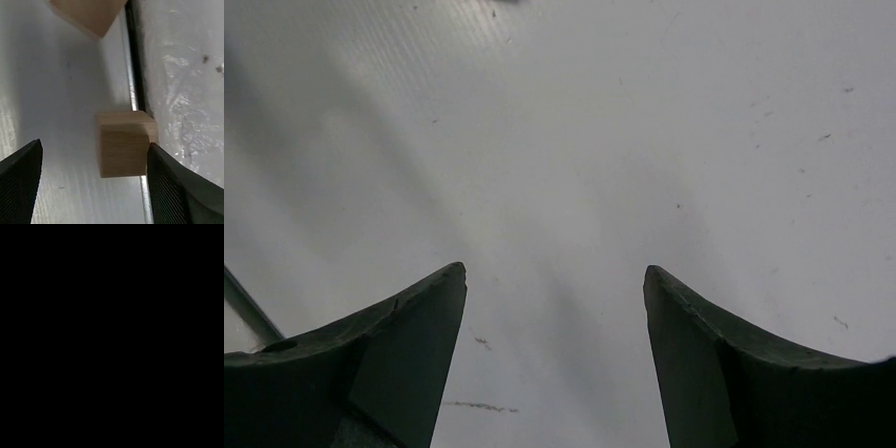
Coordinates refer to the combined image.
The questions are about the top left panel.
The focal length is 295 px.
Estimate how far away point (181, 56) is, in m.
0.172
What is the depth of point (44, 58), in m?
0.166
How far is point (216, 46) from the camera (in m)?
0.174
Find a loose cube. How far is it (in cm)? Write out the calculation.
Location: (123, 144)
Opposite edges: (98, 145), (156, 141)
Size in pixels = sqrt((156 - 98)^2 + (145 - 141)^2) = 58 px
Actual size ≈ 3.0 cm
Depth = focal length * actual size / size in pixels = 295 * 3.0 / 58 = 15.3 cm
